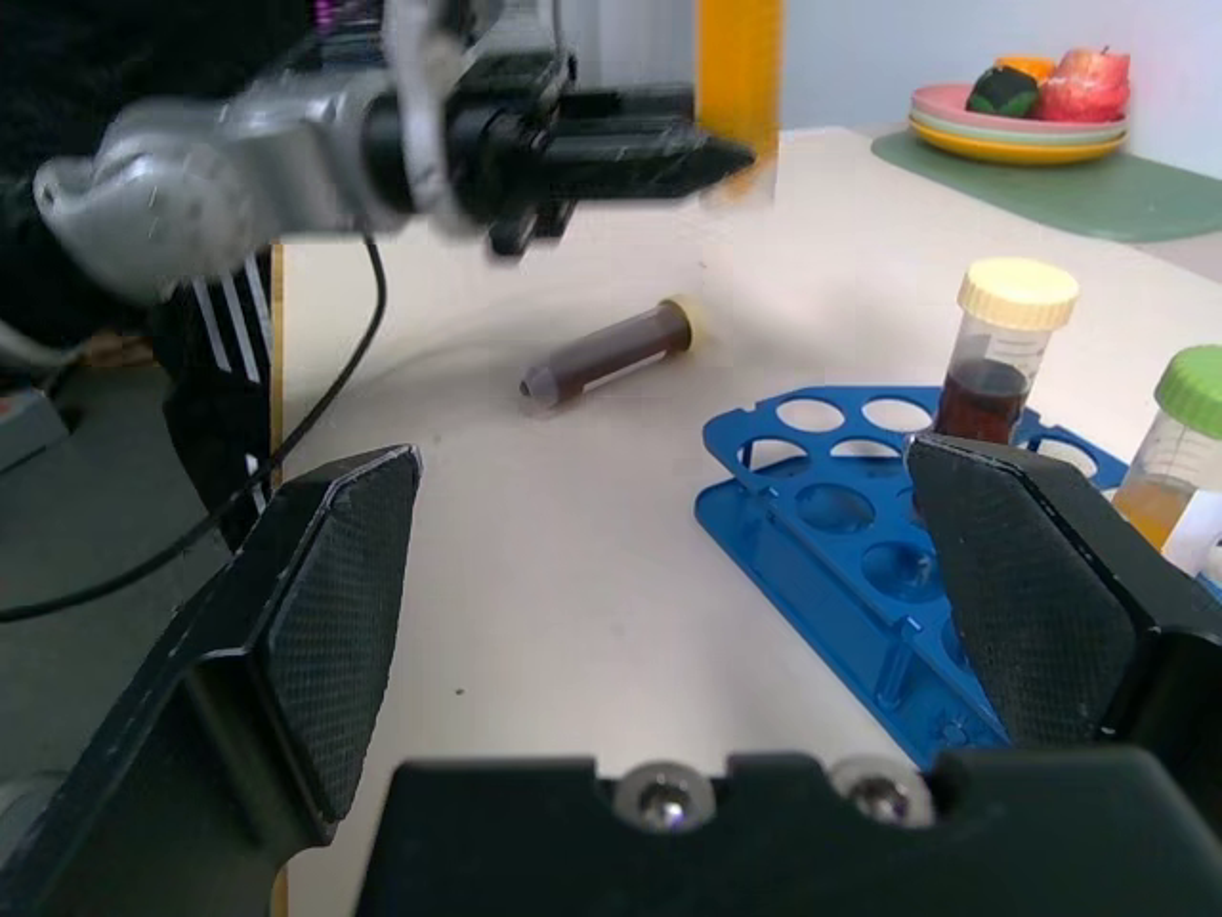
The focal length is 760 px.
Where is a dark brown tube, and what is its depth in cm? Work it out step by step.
Pixel: (606, 352)
Edges: (595, 330), (615, 374)
Size in pixels = sqrt((615 - 595)^2 + (374 - 330)^2) = 48 px
Physical size: about 2.6 cm
Depth = focal length * physical size / size in pixels = 760 * 2.6 / 48 = 41.2 cm
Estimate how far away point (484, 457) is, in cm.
35.8
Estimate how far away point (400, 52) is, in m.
0.239
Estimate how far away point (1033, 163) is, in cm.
69.5
